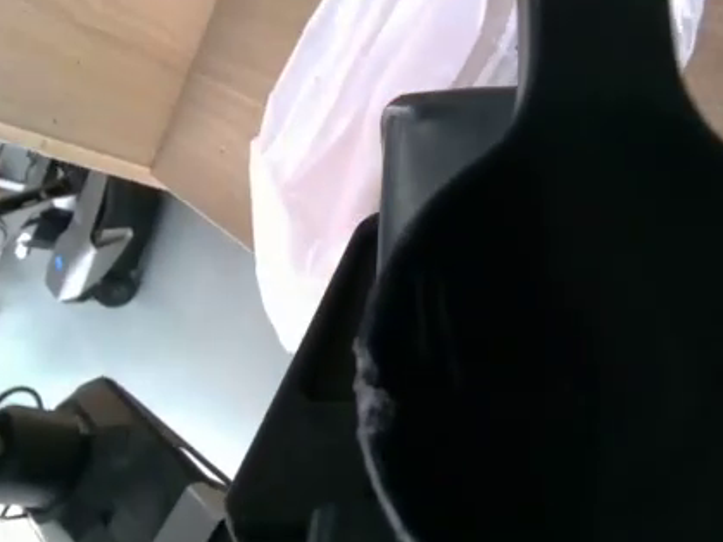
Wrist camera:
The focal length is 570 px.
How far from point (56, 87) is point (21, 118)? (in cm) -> Approx. 4.4cm
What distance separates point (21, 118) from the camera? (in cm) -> Approx. 59.8cm
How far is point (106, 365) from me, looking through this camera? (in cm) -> Approx. 214.6cm
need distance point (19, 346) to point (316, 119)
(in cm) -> Approx. 265.1cm
